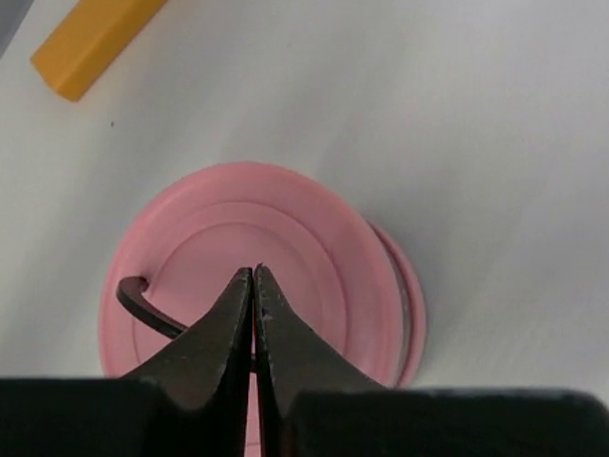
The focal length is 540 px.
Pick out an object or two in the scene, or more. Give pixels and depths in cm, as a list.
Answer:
- black curved handle [139, 302]: 17.9 cm

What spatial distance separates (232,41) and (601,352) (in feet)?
1.021

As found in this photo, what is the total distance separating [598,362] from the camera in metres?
0.295

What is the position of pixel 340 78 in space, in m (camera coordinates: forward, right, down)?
(0.365, 0.024, -0.102)

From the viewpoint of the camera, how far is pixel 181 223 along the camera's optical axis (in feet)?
0.704

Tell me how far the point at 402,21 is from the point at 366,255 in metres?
0.228

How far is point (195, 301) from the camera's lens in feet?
0.689

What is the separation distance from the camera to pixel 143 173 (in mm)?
404

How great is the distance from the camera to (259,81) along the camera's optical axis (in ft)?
1.261

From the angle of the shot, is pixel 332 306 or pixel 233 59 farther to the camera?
pixel 233 59

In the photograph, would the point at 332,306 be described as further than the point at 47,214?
No

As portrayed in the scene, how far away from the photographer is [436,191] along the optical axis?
0.334 metres

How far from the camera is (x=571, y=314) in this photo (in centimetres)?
30.2

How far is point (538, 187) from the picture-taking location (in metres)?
0.317

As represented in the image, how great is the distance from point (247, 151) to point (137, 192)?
0.094 meters

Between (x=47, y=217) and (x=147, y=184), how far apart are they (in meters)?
0.099

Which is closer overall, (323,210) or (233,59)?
(323,210)

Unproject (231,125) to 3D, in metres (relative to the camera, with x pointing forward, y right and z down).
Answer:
(0.387, -0.054, -0.075)
